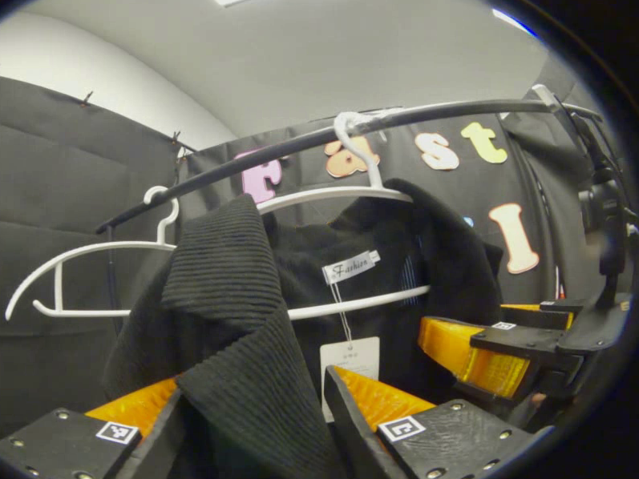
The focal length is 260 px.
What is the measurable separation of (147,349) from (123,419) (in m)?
0.063

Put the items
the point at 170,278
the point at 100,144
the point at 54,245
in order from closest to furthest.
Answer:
the point at 170,278
the point at 54,245
the point at 100,144

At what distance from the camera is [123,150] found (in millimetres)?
845

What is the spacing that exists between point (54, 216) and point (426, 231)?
0.980m

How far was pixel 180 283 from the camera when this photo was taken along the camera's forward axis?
0.098m

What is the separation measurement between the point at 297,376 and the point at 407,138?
3.933ft

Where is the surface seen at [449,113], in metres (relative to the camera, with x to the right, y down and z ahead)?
(0.149, -0.148, 0.218)

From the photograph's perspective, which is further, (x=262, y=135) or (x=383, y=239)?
(x=262, y=135)

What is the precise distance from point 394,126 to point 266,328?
0.241 m

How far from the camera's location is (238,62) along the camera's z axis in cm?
170.0

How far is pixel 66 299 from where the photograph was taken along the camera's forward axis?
480mm

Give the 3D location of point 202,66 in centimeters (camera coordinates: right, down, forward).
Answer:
(-91.2, -181.6, 163.8)

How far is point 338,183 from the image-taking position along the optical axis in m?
1.070

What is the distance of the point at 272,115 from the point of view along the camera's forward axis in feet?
8.215

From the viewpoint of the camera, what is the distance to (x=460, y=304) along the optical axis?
18.1 centimetres

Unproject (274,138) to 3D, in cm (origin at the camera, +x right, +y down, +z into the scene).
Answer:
(-20.1, -57.4, 118.5)

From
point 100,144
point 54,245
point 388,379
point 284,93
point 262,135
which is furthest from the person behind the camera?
point 284,93

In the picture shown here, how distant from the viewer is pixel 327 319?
20.0 centimetres

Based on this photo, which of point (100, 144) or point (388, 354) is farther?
point (100, 144)

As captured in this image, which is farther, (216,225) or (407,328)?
(407,328)

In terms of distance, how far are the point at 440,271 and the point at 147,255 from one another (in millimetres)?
1035

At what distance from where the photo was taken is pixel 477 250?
7.10 inches

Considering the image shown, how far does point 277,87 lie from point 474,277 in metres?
2.641
